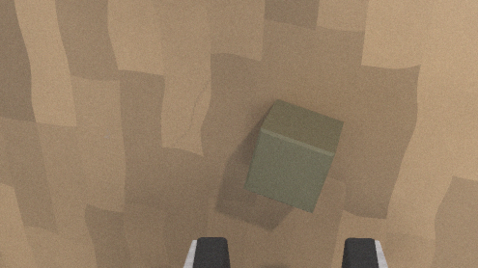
Which way to the surface at (362, 111) from the tool tip, left or right?
Right.

How far from the tips of my gripper is the cube?
2.7 centimetres.

How far ahead of your fingertips is the surface at (362, 111), counting only the way the gripper faces?
4.2 centimetres.

